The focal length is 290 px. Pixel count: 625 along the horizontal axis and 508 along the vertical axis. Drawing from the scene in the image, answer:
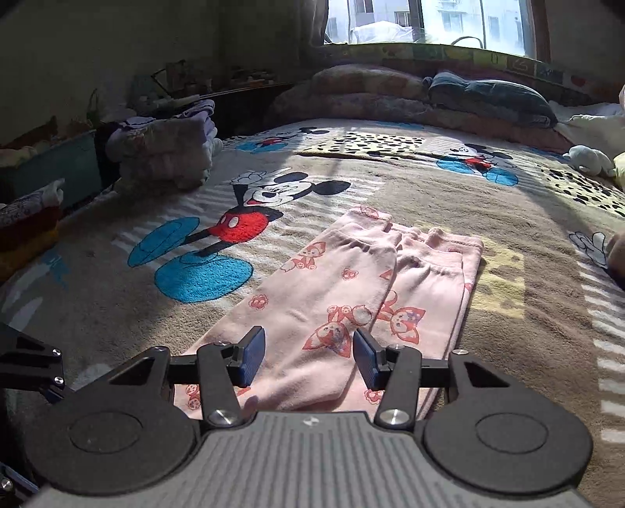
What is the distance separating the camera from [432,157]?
57.8 centimetres

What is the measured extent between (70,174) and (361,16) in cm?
176.2

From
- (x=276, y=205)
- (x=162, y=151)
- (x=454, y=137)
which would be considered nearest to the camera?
(x=276, y=205)

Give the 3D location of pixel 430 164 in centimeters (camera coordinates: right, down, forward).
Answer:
(24.9, -20.3, 53.8)

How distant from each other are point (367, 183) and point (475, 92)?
87.5cm

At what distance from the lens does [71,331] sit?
0.219 m

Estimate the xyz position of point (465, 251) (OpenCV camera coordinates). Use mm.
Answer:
(160, -13, 269)

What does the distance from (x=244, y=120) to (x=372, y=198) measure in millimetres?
1469

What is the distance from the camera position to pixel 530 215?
0.330m

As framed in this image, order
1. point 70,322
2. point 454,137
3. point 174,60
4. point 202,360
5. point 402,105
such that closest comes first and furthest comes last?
point 202,360 < point 70,322 < point 454,137 < point 402,105 < point 174,60

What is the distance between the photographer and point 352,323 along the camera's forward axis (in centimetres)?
19.9

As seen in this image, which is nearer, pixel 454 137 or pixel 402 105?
pixel 454 137

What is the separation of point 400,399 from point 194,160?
1.852 feet

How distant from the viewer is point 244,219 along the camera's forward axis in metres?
0.375

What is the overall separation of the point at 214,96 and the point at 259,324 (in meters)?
1.519

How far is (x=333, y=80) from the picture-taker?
3.944ft

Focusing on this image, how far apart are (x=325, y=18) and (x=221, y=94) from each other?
773 mm

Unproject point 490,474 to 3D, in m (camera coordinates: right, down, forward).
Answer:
(0.033, 0.038, 0.034)

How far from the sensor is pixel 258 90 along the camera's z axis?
1499 mm

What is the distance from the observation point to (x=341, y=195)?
0.417 meters

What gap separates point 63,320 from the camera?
23.3 centimetres

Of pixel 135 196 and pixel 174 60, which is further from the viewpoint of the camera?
pixel 174 60

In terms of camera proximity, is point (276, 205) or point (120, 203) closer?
point (276, 205)
